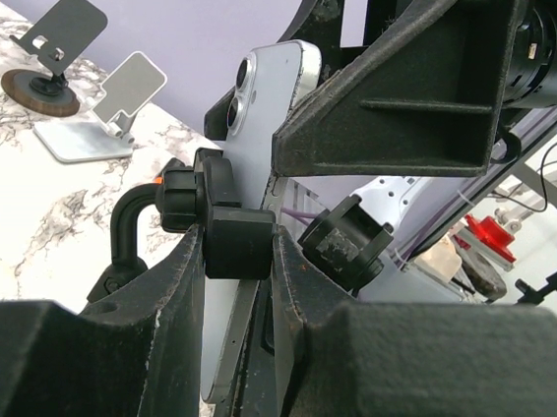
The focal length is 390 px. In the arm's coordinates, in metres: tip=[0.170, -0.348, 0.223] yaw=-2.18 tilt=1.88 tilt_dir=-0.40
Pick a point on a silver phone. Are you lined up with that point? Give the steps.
Silver phone: at (278, 73)
Where the gripper would land, going straight down: (240, 234)
Error right in the picture ~ -0.020 m, after correcting for the viewing angle (in raw pixels, the point is right of the landing spot)
Error up in the picture ~ 0.019 m
Picture right, in the arm's axes = (cos(yaw), sin(yaw)) = (cos(-2.18), sin(-2.18)) = (-0.572, -0.820)
Picture up, in the arm's axes = (-sin(yaw), cos(yaw)) = (0.820, -0.572)
Move = error right * picture right + error up * picture up = -0.020 * (-0.572, -0.820) + 0.019 * (0.820, -0.572) = (0.027, 0.006) m
Target = tip + move = (0.170, -0.348) + (0.027, 0.006) = (0.197, -0.342) m
Distance to move = sqrt(0.027**2 + 0.006**2) = 0.028 m
Lined up (within 0.02 m)? 0.028 >= 0.02, so no
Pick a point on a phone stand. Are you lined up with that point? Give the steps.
Phone stand: at (111, 129)
Where the gripper would land, going straight down: (240, 234)
Error right in the picture ~ -0.099 m
Error up in the picture ~ 0.314 m
Picture right, in the arm's axes = (cos(yaw), sin(yaw)) = (cos(-2.18), sin(-2.18)) = (-0.572, -0.820)
Picture up, in the arm's axes = (-sin(yaw), cos(yaw)) = (0.820, -0.572)
Move = error right * picture right + error up * picture up = -0.099 * (-0.572, -0.820) + 0.314 * (0.820, -0.572) = (0.314, -0.098) m
Target = tip + move = (0.170, -0.348) + (0.314, -0.098) = (0.484, -0.446) m
Distance to move = sqrt(0.314**2 + (-0.098)**2) = 0.329 m
Lined up (within 0.02 m)? 0.329 >= 0.02, so no
